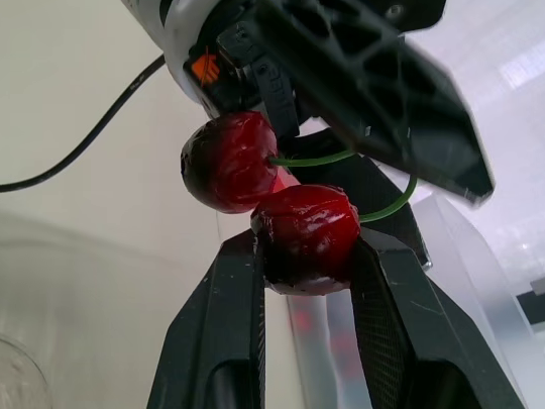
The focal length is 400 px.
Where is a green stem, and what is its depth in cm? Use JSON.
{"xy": [283, 162], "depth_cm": 11.3}
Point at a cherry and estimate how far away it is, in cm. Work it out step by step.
Position in the image: (229, 172)
Endpoints: (229, 114), (229, 212)
Span in pixels = 212 - 114 = 98 px
Physical span ≈ 2.8 cm
Distance = focal length * physical span / span in pixels = 400 * 2.8 / 98 = 11.4 cm
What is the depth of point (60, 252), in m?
0.32
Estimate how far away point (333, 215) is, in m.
0.09
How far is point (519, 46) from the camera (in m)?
0.72
